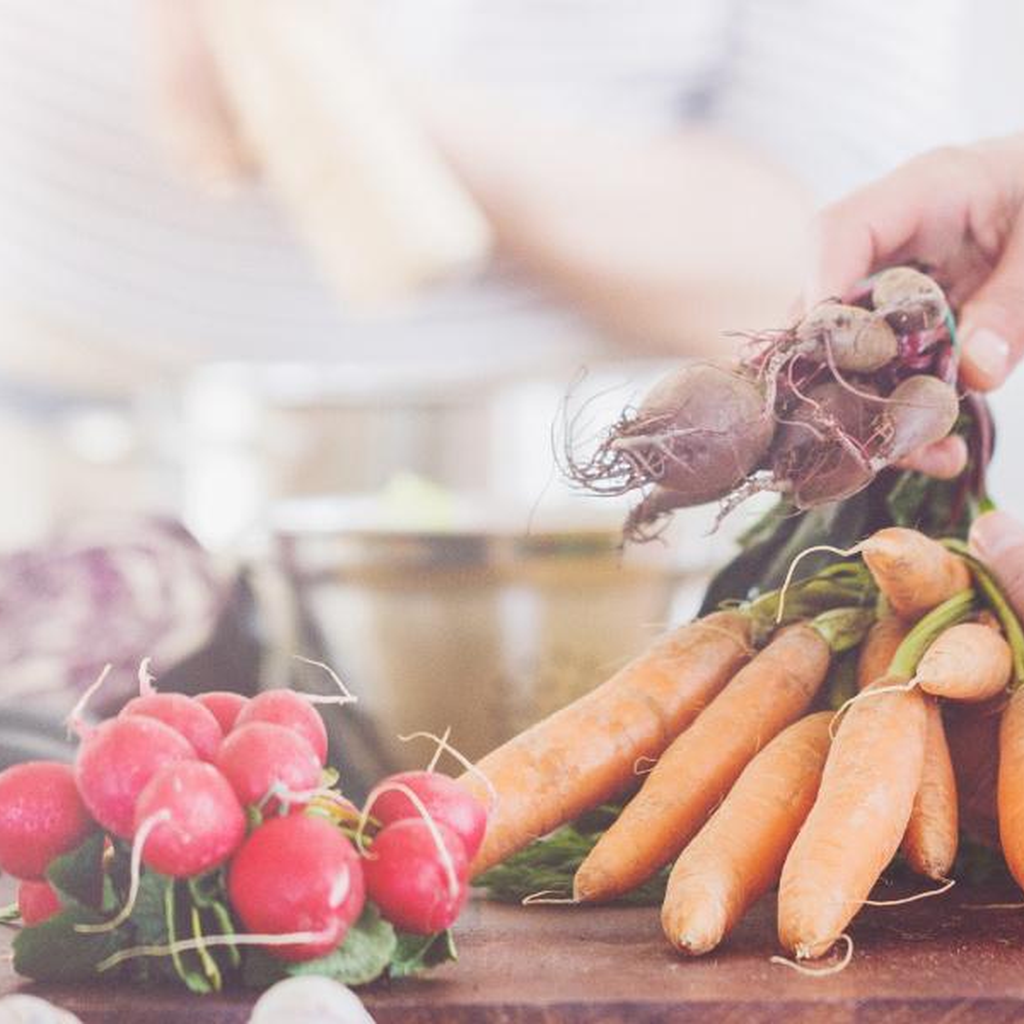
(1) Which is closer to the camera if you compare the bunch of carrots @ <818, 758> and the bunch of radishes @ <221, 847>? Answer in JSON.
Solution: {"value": "bunch of radishes"}
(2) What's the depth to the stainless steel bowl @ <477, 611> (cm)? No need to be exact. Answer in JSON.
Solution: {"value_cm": 97}
